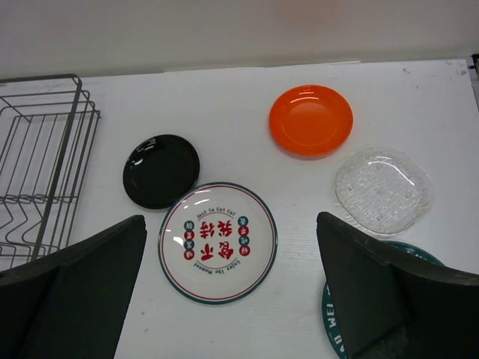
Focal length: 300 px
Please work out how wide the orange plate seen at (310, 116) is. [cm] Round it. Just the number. 15
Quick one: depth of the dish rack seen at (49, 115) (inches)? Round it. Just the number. 26
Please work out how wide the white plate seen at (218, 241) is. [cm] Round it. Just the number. 20
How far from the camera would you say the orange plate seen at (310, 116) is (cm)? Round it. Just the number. 56
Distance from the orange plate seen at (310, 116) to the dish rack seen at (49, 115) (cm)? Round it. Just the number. 57
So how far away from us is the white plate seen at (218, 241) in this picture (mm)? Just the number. 501
